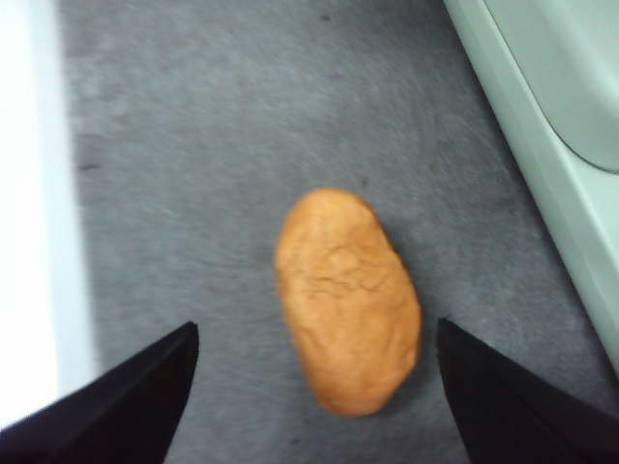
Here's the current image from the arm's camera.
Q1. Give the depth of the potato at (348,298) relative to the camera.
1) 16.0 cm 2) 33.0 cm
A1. 1) 16.0 cm

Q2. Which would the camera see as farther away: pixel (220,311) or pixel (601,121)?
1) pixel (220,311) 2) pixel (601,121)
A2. 1) pixel (220,311)

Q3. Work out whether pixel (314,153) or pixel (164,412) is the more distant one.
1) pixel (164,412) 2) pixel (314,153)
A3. 2) pixel (314,153)

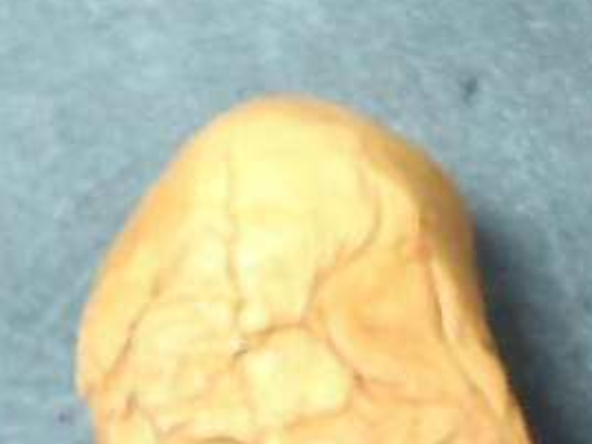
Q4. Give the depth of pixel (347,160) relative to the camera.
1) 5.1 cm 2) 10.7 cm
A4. 2) 10.7 cm

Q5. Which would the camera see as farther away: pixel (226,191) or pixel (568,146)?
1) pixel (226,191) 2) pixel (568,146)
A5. 2) pixel (568,146)

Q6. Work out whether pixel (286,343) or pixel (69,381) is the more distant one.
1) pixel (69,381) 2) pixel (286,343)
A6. 1) pixel (69,381)

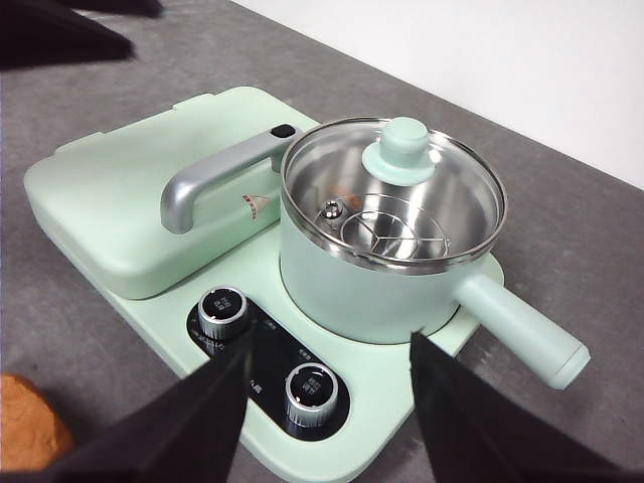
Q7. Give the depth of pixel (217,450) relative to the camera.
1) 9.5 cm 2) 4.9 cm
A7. 1) 9.5 cm

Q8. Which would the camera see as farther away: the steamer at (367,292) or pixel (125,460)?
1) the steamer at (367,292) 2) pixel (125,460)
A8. 1) the steamer at (367,292)

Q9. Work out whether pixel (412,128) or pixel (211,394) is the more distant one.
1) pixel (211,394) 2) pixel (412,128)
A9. 2) pixel (412,128)

